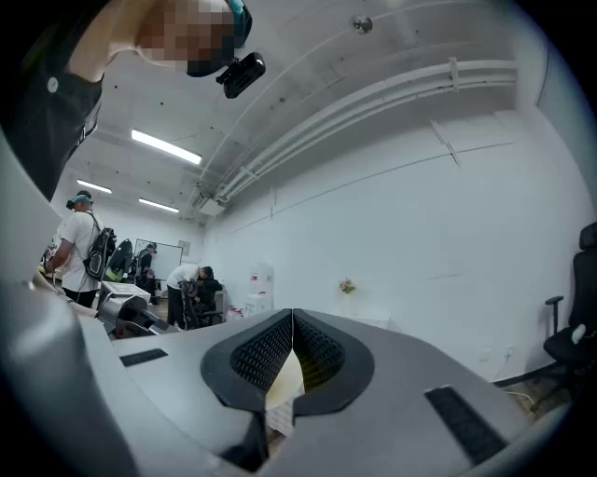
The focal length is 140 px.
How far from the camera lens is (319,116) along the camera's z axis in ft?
3.847

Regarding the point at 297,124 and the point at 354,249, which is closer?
the point at 354,249

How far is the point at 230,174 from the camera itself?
103.88 inches

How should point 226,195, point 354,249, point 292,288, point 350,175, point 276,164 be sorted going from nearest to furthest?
point 354,249
point 350,175
point 292,288
point 276,164
point 226,195

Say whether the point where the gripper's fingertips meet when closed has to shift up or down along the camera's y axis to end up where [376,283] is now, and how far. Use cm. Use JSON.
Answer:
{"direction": "down", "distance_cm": 34.2}

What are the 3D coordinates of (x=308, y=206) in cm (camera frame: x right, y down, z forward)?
(16.2, -38.8, 174.1)

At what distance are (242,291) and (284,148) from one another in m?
2.409

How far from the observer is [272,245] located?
2.060 m

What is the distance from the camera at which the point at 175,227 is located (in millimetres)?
4334

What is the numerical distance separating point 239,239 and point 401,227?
2.773 m

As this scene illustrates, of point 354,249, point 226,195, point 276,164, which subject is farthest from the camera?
point 226,195

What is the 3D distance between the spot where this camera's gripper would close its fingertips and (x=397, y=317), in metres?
1.271

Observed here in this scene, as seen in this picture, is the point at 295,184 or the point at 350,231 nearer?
the point at 350,231

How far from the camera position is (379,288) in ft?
3.417

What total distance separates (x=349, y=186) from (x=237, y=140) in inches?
88.79

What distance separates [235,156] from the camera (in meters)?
2.593

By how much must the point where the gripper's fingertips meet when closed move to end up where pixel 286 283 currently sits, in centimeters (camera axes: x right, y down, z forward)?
(-10.1, 53.8, 162.8)

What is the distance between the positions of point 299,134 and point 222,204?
8.955ft

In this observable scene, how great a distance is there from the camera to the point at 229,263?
3010 mm

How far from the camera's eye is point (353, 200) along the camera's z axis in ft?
4.412

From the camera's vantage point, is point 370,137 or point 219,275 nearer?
point 370,137

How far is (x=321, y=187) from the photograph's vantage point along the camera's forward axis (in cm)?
164.9

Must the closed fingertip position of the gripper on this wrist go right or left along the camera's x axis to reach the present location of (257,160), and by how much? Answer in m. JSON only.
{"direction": "left", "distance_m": 0.516}

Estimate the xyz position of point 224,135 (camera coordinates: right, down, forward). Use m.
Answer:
(-1.305, -1.874, 2.100)

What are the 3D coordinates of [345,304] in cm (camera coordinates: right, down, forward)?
(44.7, 59.8, 114.9)

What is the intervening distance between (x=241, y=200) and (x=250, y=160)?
102.3 cm

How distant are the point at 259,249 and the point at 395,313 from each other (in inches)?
78.50
